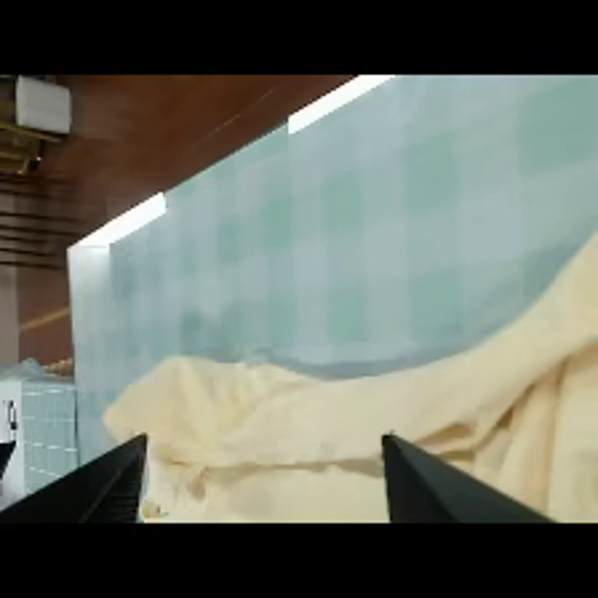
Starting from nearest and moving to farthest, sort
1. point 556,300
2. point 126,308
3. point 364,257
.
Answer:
point 556,300
point 364,257
point 126,308

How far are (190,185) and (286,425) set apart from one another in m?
0.279

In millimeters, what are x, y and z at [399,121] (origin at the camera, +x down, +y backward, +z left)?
(-135, -392, -89)

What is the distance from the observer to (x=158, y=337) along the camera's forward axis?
0.695 metres

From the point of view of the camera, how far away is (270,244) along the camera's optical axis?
0.512 m

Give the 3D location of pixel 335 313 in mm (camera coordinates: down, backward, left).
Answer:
(-14, -447, -55)

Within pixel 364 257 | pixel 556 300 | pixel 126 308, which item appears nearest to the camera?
pixel 556 300

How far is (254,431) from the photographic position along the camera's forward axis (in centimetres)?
52.3

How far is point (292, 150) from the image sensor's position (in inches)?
19.13

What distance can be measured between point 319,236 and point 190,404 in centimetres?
23.0

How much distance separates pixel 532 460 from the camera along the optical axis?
1.043 feet

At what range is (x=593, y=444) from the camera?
0.293 m

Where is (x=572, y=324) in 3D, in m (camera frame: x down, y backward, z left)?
(-0.004, -0.297, -0.152)

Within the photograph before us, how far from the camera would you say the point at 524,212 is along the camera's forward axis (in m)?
0.321

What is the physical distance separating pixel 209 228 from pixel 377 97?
232 millimetres

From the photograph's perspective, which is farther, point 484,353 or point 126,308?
point 126,308

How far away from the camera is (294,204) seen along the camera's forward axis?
484mm

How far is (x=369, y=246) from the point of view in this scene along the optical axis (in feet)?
1.366

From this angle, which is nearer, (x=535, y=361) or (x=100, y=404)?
(x=535, y=361)

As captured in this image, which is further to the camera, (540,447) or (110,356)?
(110,356)

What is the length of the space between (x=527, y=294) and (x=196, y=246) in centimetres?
36.7

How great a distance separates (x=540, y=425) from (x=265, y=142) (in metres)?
0.323

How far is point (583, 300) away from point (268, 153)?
0.297 m
